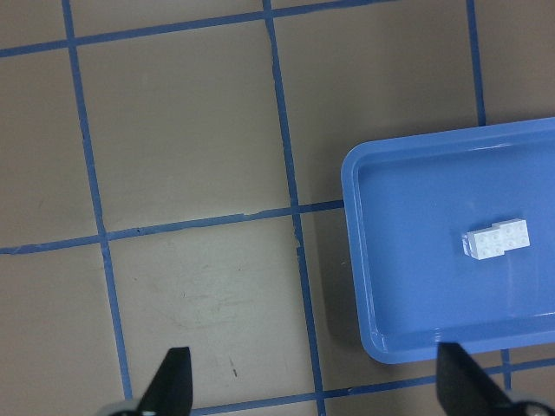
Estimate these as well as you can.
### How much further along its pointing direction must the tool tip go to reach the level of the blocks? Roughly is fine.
Roughly 0.32 m.

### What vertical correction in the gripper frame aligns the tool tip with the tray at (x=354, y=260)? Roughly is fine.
0.04 m down.

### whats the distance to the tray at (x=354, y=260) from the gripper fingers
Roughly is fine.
Roughly 0.32 m.

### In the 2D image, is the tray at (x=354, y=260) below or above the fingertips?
Above.

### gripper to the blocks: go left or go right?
Right.

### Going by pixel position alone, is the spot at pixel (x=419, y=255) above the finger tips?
Yes.

